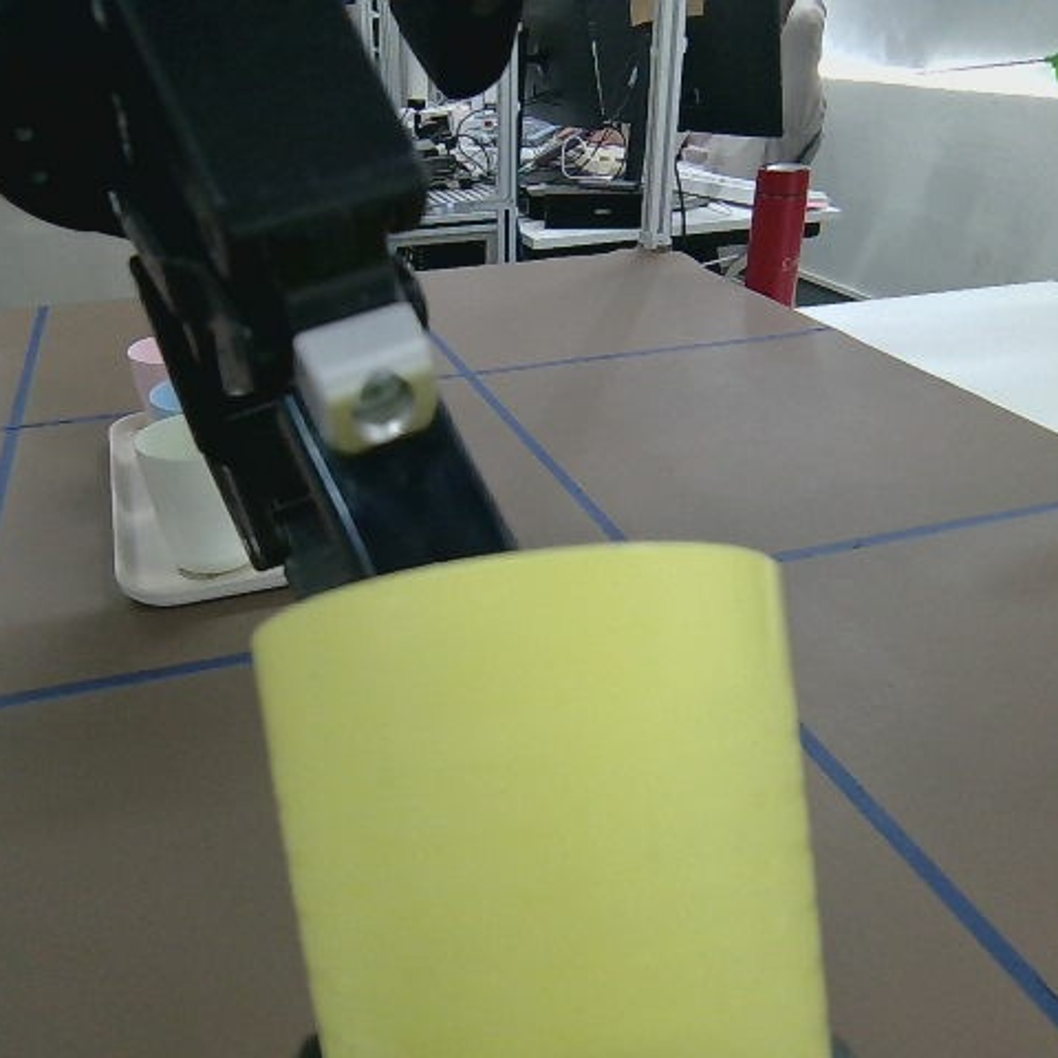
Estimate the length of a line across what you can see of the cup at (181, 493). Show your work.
True span ~ 10.0 cm
Edge pixels: (150, 424), (219, 574)
Span in the image = sqrt((219 - 150)**2 + (574 - 424)**2) = 165 px
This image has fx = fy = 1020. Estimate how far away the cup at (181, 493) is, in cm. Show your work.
Distance = focal length * true span / span in the image = 1020 * 10.0 / 165 = 61.8 cm
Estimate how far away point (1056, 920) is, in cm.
39.0
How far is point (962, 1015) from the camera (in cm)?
35.5
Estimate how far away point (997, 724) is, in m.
0.494
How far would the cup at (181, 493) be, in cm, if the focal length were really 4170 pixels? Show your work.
Distance = focal length * true span / span in the image = 4170 * 10.0 / 165 = 252.7 cm
